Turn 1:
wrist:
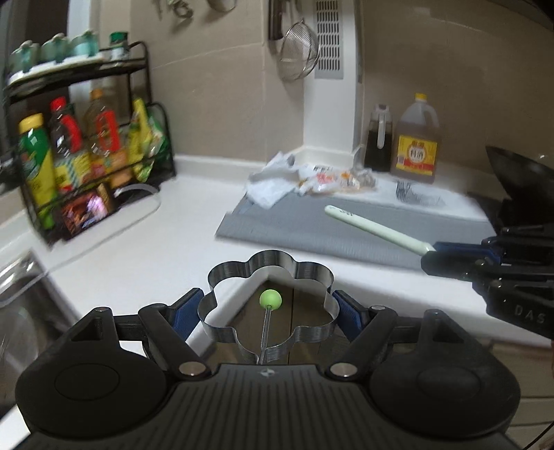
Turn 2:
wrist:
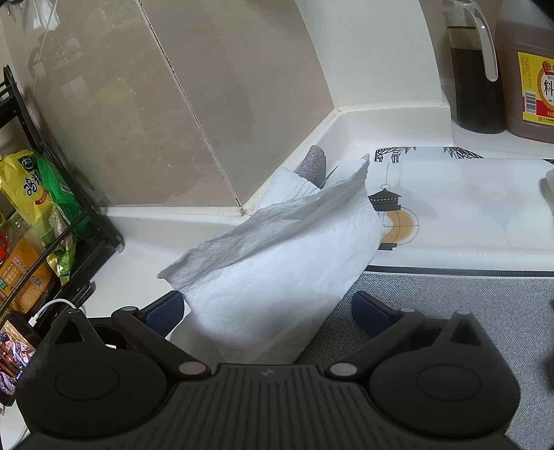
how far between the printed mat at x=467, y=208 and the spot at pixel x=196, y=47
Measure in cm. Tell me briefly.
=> 22.1 cm
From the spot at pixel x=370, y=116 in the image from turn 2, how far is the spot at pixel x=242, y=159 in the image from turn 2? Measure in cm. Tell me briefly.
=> Best guess: 19.7 cm.
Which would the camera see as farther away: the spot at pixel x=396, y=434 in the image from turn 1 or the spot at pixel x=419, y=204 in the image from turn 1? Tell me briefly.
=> My answer is the spot at pixel x=419, y=204 in the image from turn 1.
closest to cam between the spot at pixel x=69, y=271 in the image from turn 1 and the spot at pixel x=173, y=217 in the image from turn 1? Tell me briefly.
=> I'd say the spot at pixel x=69, y=271 in the image from turn 1.
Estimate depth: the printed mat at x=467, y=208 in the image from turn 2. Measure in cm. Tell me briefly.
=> I'd estimate 15.1 cm.
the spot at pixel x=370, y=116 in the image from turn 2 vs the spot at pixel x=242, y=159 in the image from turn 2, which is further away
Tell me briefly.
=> Farther: the spot at pixel x=370, y=116 in the image from turn 2
